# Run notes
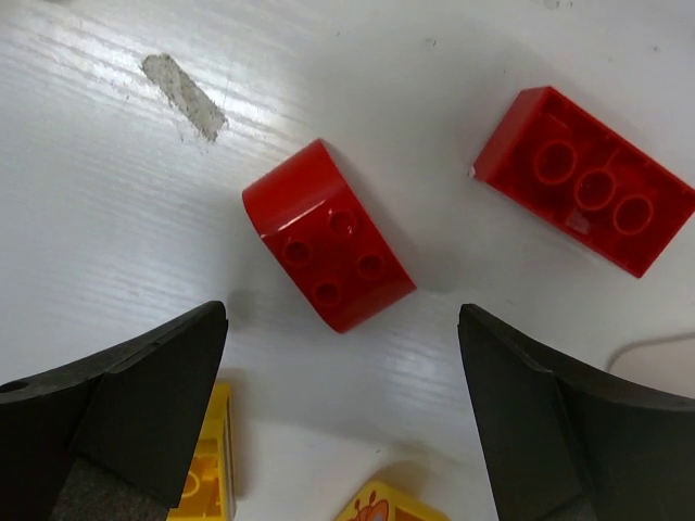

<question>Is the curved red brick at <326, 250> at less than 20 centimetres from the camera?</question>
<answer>Yep</answer>
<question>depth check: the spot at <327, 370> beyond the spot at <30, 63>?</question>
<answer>Yep</answer>
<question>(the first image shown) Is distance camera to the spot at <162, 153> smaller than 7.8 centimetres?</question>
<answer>Nope</answer>
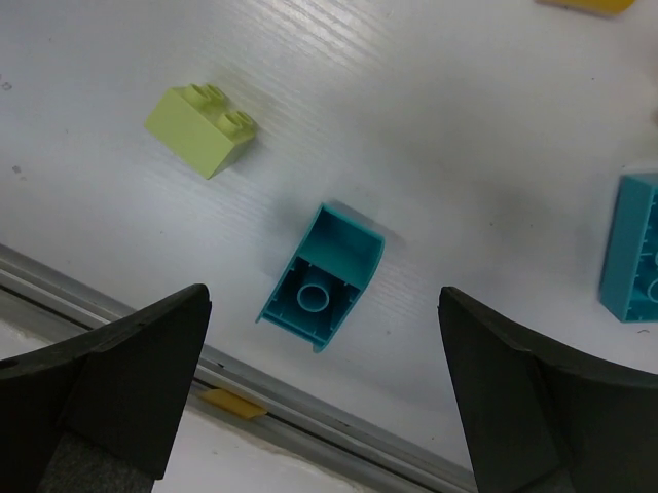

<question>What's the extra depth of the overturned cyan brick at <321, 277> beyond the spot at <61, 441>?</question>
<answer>~10.3 centimetres</answer>
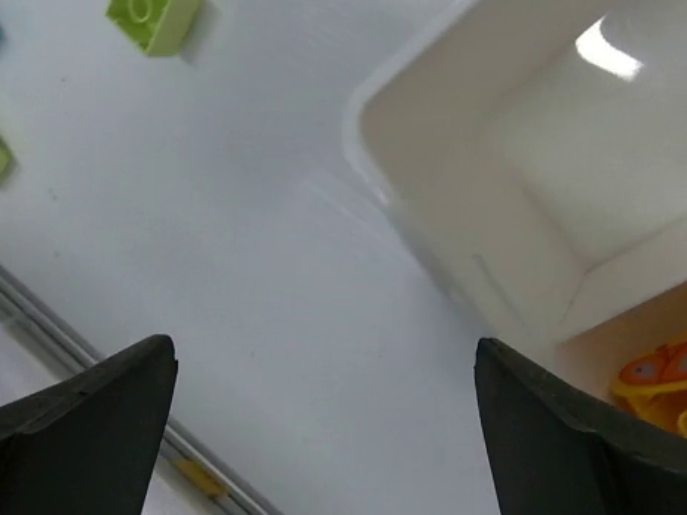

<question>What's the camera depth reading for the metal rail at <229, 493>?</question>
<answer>~37.1 centimetres</answer>
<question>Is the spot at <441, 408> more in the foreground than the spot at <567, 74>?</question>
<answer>Nope</answer>
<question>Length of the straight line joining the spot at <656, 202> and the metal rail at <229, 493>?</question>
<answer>~30.1 centimetres</answer>
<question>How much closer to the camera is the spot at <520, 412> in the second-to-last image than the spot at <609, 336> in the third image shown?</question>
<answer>11.7 centimetres</answer>
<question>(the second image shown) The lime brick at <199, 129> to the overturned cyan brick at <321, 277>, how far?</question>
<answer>~7.7 centimetres</answer>
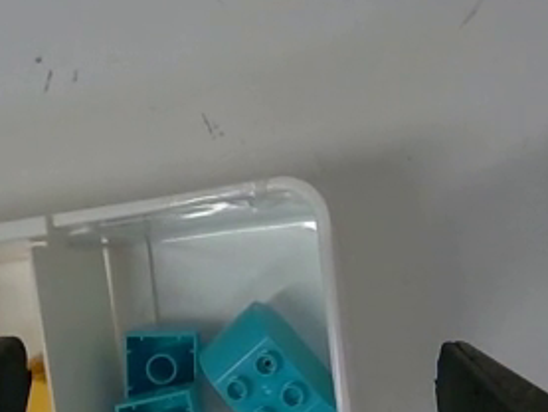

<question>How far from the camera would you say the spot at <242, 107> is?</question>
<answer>~35.2 centimetres</answer>
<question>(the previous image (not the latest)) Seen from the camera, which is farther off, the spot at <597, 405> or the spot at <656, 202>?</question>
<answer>The spot at <656, 202></answer>
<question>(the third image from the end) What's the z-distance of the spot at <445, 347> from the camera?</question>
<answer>~13.8 centimetres</answer>
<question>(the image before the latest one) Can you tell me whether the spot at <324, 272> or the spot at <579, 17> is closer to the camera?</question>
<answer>The spot at <579, 17></answer>
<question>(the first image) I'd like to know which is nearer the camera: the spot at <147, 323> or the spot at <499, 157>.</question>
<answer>The spot at <499, 157></answer>
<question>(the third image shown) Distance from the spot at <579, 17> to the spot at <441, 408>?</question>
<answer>~17.7 centimetres</answer>
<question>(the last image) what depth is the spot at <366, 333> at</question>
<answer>~33.5 centimetres</answer>
